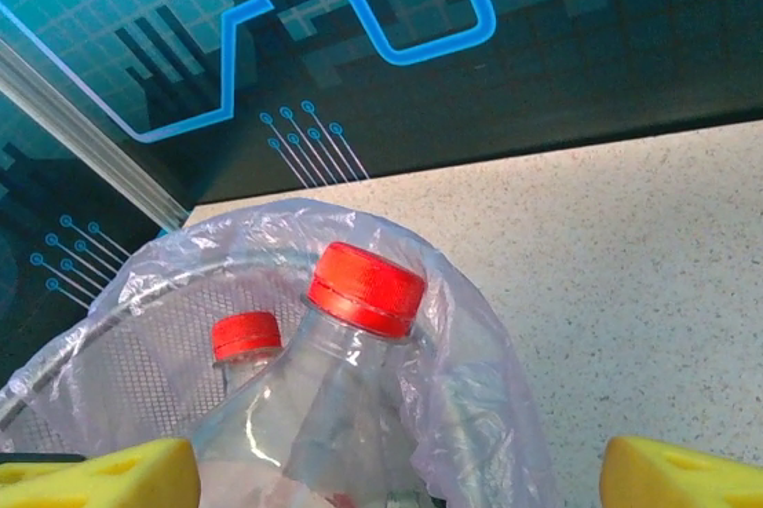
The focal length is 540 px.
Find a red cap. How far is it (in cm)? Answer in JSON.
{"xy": [358, 287], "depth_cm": 14.4}
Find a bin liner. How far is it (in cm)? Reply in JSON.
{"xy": [130, 377], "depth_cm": 26.0}
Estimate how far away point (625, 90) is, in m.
0.512
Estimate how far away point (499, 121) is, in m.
0.588
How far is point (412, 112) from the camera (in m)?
0.617
